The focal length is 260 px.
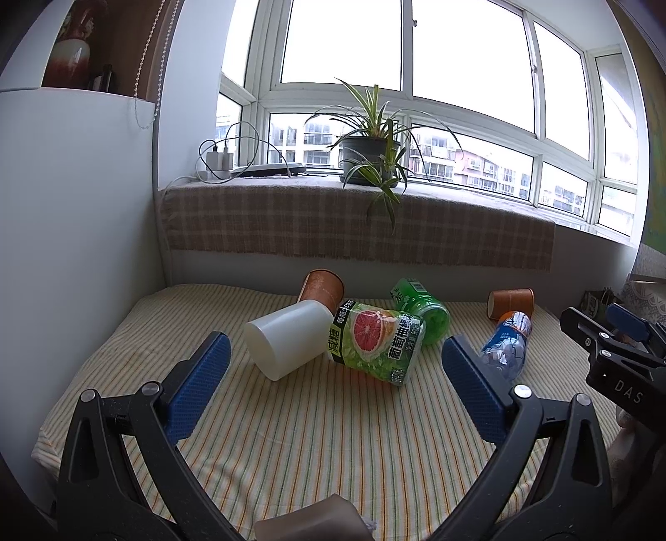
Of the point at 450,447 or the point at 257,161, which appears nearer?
the point at 450,447

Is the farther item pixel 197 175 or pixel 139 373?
pixel 197 175

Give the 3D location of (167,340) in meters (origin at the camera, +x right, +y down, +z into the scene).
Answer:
(-0.234, 0.107, 0.293)

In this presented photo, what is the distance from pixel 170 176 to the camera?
47.1 centimetres

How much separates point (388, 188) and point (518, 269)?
0.387 m

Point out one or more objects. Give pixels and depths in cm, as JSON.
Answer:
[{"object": "table cloth", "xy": [316, 437], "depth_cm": 20.0}]

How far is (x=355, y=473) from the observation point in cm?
16.5

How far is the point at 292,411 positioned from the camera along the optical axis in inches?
8.99

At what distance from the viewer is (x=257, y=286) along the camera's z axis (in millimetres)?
501

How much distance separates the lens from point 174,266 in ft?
1.606

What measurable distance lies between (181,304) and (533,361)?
58.8cm

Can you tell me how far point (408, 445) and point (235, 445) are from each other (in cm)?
16.2

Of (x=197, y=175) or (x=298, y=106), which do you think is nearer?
(x=197, y=175)

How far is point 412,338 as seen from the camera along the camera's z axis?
0.239m

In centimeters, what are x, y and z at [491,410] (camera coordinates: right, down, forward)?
(5.0, 4.6, 6.0)

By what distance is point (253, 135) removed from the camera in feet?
3.363

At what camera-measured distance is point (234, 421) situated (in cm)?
20.5

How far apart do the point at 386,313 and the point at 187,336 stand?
271 mm
